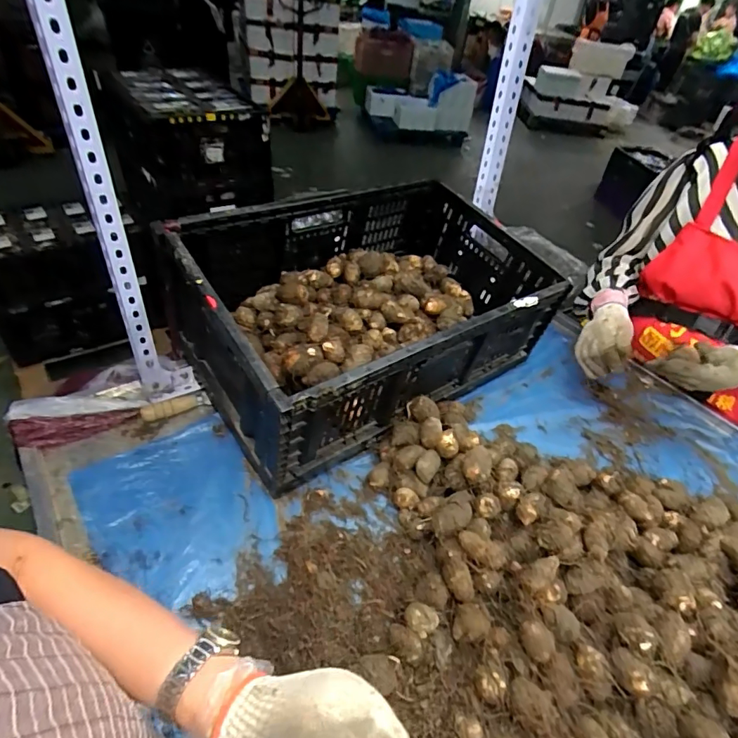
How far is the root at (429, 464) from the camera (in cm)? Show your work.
Endpoints: (437, 452), (419, 478)
Real size ≈ 4.8 cm
Size in pixels = √((437 − 419)² + (478 − 452)²) = 32 px
Focal length ≈ 460 px
Depth = focal length × real size ÷ size in pixels = 460 × 4.8 ÷ 32 = 69.0 cm
